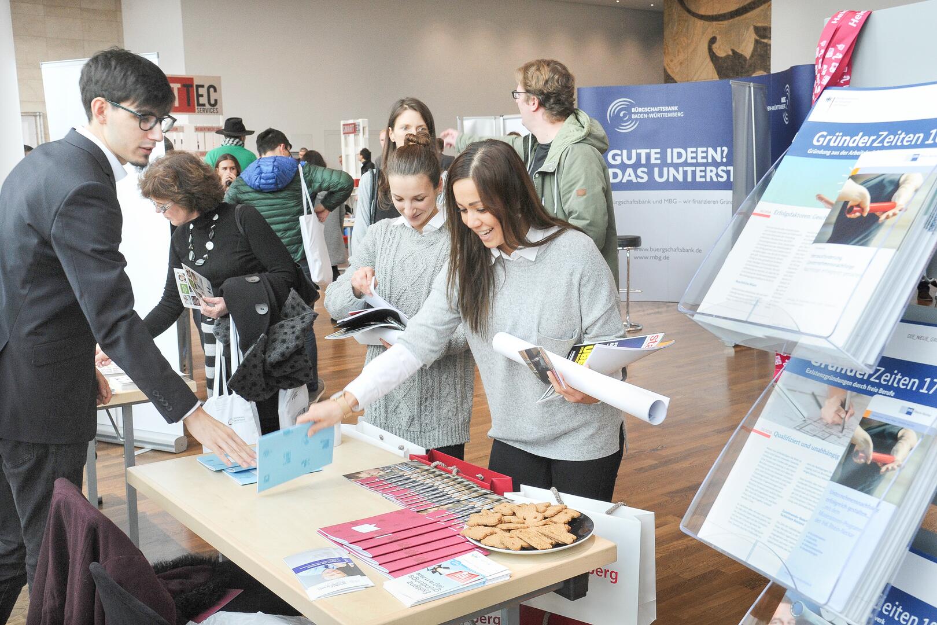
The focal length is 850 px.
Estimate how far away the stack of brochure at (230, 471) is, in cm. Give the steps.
Opposite edges: (196, 459), (257, 480)
Actual span: about 15.9 cm
Apparent span = sqrt((257 - 196)^2 + (480 - 459)^2) = 65 px
Depth = focal length * actual span / apparent span = 850 * 15.9 / 65 = 207.9 cm
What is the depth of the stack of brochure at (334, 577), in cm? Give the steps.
Opposite edges: (284, 560), (373, 585)
Actual span: about 16.6 cm
Apparent span = sqrt((373 - 284)^2 + (585 - 560)^2) = 92 px
Depth = focal length * actual span / apparent span = 850 * 16.6 / 92 = 153.4 cm
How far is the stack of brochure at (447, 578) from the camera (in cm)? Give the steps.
Opposite edges: (390, 594), (497, 562)
Actual span: about 19.5 cm
Apparent span = sqrt((497 - 390)^2 + (594 - 562)^2) = 112 px
Depth = focal length * actual span / apparent span = 850 * 19.5 / 112 = 148.0 cm
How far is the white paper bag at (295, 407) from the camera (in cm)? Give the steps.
Opposite edges: (305, 384), (280, 429)
Actual span: about 17.0 cm
Apparent span = sqrt((305 - 280)^2 + (429 - 384)^2) = 51 px
Depth = focal length * actual span / apparent span = 850 * 17.0 / 51 = 283.3 cm
